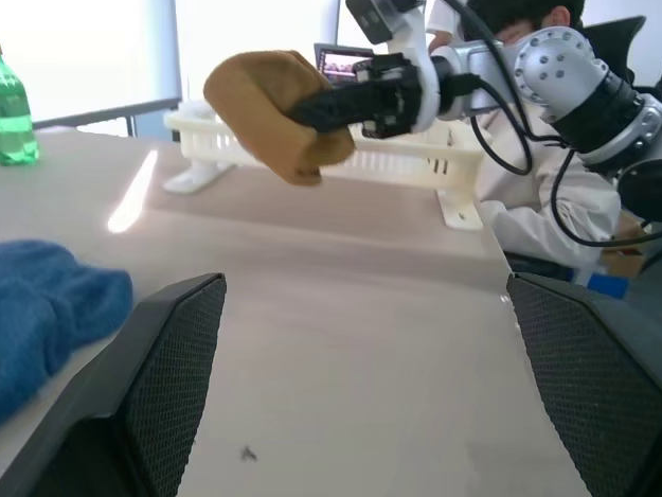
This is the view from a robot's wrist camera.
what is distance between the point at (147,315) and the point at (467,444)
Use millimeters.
Around 218 millimeters.
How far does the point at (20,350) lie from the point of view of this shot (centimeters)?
24 centimeters or so.
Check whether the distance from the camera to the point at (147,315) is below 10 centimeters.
yes
